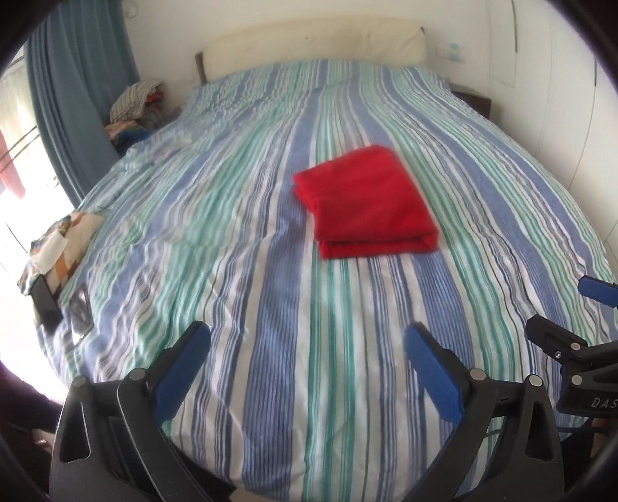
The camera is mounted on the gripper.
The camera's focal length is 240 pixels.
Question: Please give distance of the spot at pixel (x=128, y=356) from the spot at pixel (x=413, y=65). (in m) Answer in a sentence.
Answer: The actual distance between the spot at pixel (x=128, y=356) and the spot at pixel (x=413, y=65) is close to 1.915 metres.

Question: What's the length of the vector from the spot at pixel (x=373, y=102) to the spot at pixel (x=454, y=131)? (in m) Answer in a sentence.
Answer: The spot at pixel (x=373, y=102) and the spot at pixel (x=454, y=131) sit about 0.422 metres from each other.

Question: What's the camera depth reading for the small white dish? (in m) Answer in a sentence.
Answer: I don't see a small white dish.

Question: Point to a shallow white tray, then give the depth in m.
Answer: I don't see the shallow white tray anywhere in the frame.

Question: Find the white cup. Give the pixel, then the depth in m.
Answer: I don't see any white cup in this image.

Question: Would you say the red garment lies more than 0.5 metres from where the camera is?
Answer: no

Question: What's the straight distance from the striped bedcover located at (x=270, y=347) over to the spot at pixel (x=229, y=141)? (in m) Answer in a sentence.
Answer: The distance of the striped bedcover located at (x=270, y=347) from the spot at pixel (x=229, y=141) is about 0.681 metres.

